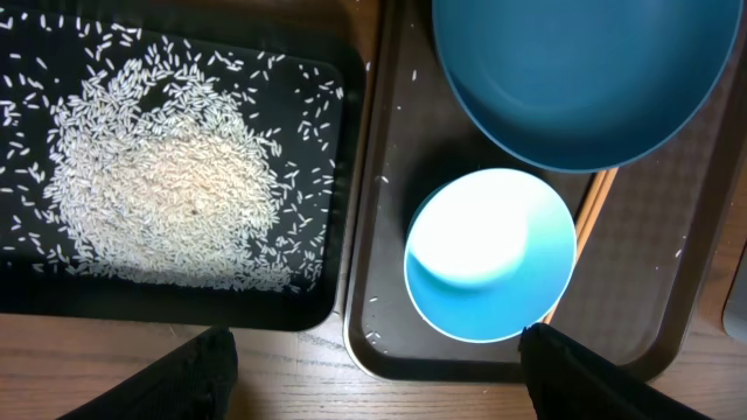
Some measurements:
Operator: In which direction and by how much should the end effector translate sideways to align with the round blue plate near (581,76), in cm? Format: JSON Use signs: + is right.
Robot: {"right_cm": 15}
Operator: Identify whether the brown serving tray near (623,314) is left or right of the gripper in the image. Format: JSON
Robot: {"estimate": "right"}
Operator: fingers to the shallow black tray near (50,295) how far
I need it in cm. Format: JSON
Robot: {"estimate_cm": 26}
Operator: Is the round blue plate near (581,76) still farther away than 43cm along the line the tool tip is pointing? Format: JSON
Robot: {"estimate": false}
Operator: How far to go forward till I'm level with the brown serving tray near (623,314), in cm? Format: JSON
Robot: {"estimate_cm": 19}
